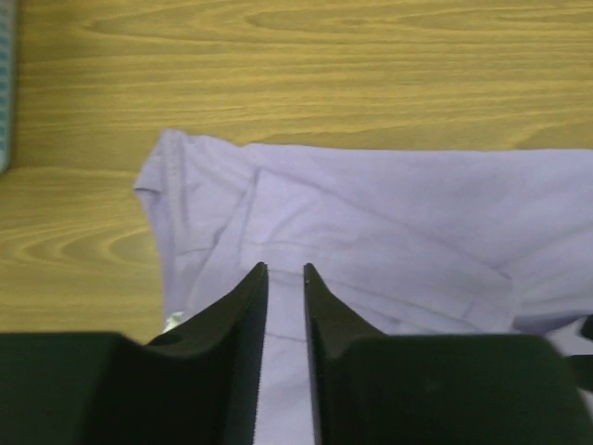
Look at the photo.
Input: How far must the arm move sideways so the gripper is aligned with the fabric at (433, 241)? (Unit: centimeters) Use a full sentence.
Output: Lining my fingers up with the fabric at (433, 241) takes a sideways move of 10.0 cm to the right.
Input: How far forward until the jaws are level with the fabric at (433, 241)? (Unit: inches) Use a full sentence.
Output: Along where the gripper points, the separation between its tips and the fabric at (433, 241) is 2.7 in.
